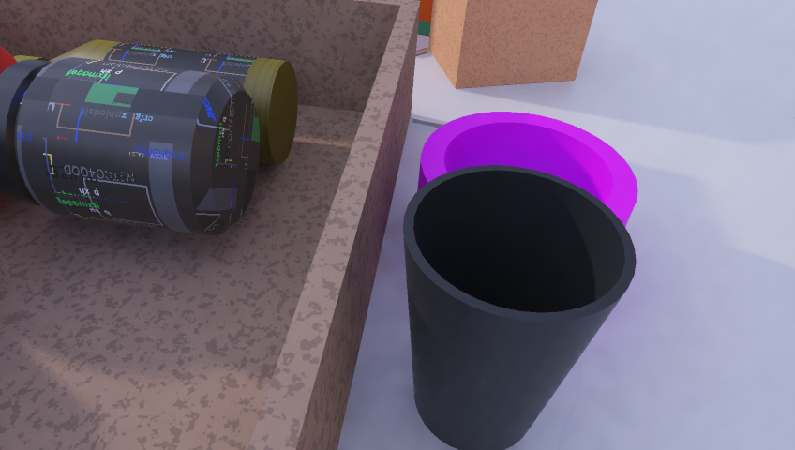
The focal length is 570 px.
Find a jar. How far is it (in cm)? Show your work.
Position in the image: (128, 143)
Opposite edges: (117, 222), (135, 65)
Size in pixels = sqrt((135 - 117)**2 + (222 - 65)**2) = 158 px
Physical size ~ 6.7 cm
Depth = focal length * physical size / size in pixels = 570 * 6.7 / 158 = 24.2 cm
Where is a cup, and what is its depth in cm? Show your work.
Position in the image: (511, 265)
Opposite edges: (514, 166), (531, 424)
Size in pixels = sqrt((531 - 514)**2 + (424 - 166)**2) = 259 px
Physical size ~ 8.7 cm
Depth = focal length * physical size / size in pixels = 570 * 8.7 / 259 = 19.1 cm
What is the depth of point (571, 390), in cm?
22.6
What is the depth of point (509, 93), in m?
0.411
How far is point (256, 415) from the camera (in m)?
0.206
